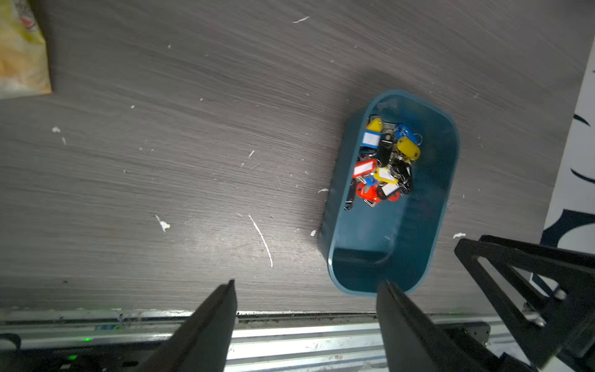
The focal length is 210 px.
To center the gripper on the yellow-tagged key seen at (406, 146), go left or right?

right

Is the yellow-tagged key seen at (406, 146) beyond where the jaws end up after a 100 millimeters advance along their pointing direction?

yep

